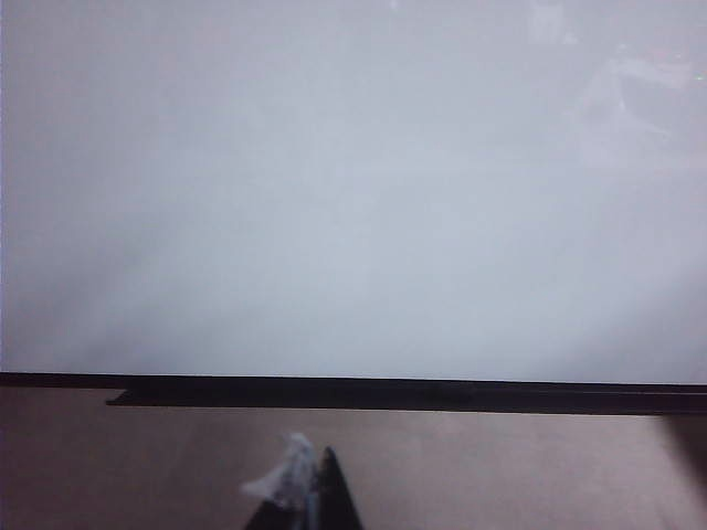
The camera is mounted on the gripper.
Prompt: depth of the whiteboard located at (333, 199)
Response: The estimated depth of the whiteboard located at (333, 199) from the camera is 0.417 meters.

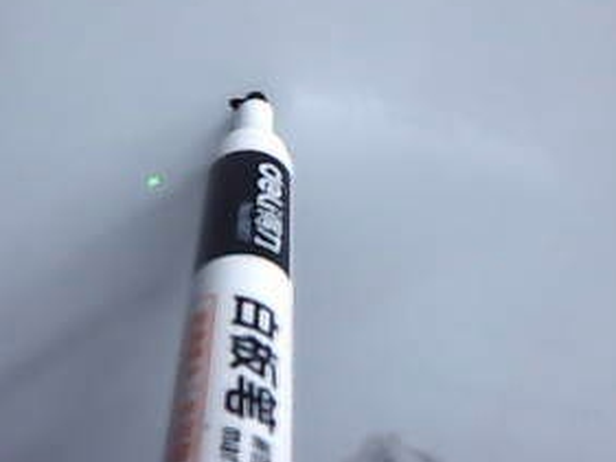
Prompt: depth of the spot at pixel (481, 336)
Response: The estimated depth of the spot at pixel (481, 336) from the camera is 0.189 meters.

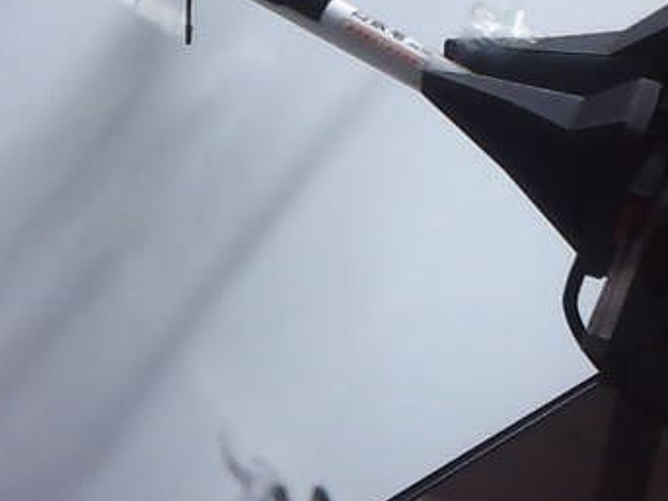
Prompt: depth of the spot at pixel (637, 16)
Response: The estimated depth of the spot at pixel (637, 16) from the camera is 0.503 meters.

